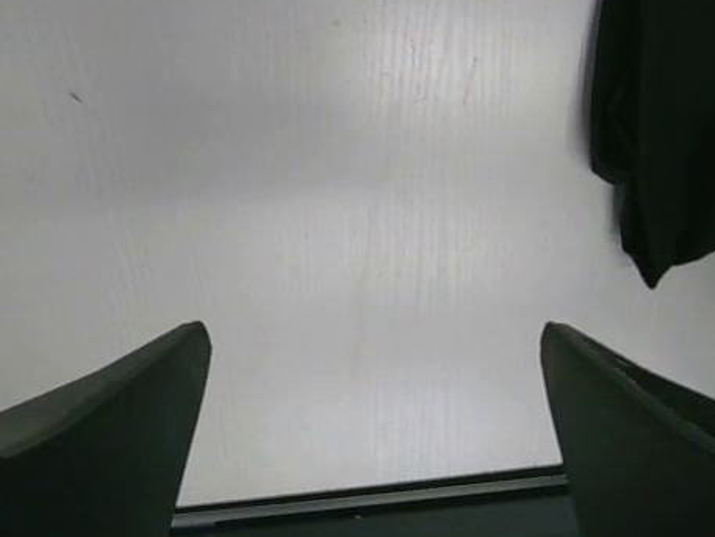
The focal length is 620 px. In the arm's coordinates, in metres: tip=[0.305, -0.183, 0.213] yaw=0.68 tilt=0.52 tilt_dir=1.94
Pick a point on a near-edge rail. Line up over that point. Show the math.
Near-edge rail: at (376, 495)
Going straight down, the gripper lands at: (313, 158)
Gap right in the image ≈ 0.033 m
Gap up in the image ≈ -0.242 m
Image right, in the arm's axes = (cos(yaw), sin(yaw)) = (cos(0.68), sin(0.68)) = (0.778, 0.629)
Image up, in the arm's axes = (-sin(yaw), cos(yaw)) = (-0.629, 0.778)
Move = gap right * image right + gap up * image up = 0.033 * (0.778, 0.629) + (-0.242) * (-0.629, 0.778) = (0.178, -0.168) m
Target = tip + move = (0.305, -0.183) + (0.178, -0.168) = (0.483, -0.351) m
Length of the move = sqrt(0.178^2 + (-0.168)^2) = 0.245 m
Lined up already (within 0.02 m)? 0.245 >= 0.02, so no
